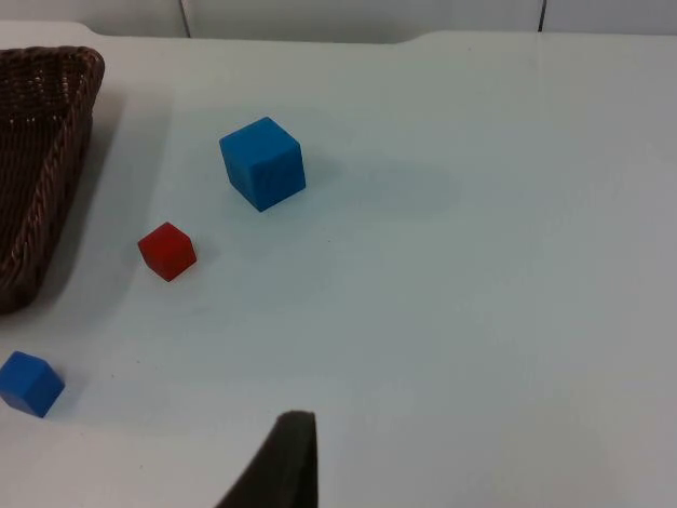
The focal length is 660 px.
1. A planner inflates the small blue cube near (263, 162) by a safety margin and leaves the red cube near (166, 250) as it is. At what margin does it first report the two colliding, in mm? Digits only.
66
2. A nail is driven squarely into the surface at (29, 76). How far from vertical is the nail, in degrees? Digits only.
76
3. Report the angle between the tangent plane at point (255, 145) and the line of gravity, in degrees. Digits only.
90
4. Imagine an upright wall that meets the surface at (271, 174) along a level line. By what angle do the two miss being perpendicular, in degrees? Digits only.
89
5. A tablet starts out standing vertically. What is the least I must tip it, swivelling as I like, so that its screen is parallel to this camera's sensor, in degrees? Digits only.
48
